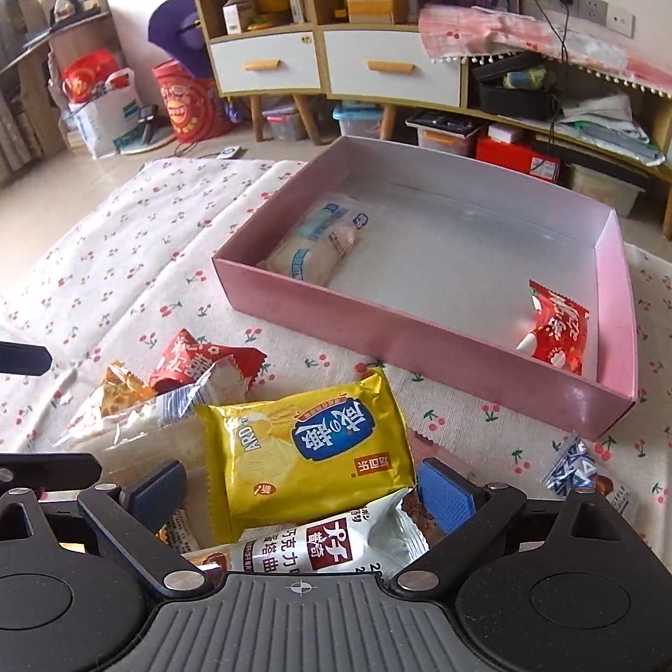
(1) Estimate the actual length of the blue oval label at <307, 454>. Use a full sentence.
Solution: A ruler laid along the blue oval label at <307, 454> would read about 3 cm.
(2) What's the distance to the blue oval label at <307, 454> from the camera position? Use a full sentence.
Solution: The camera is separated from the blue oval label at <307, 454> by 15 cm.
